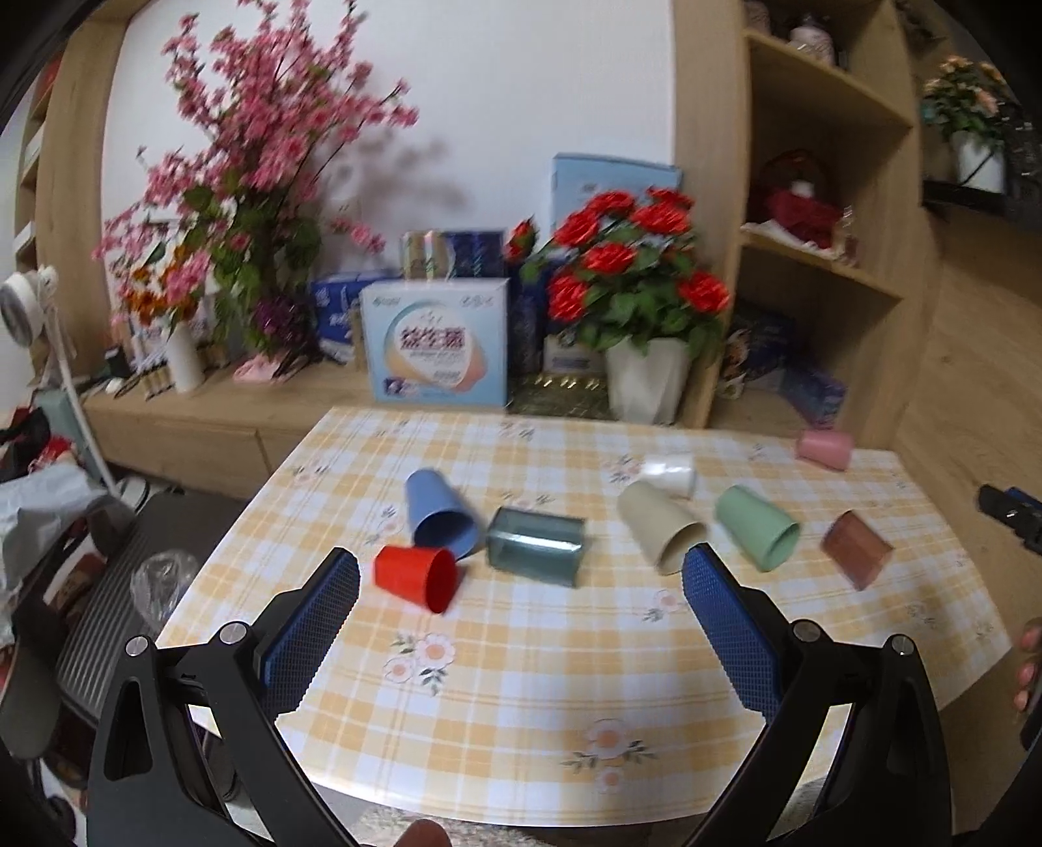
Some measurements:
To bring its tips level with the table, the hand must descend 24.2 cm.
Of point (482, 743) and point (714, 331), point (482, 743) is lower.
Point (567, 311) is 19.4 cm above the table.
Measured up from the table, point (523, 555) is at 4.1 cm.
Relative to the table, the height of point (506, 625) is 0.0 cm.
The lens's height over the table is 34.0 cm.
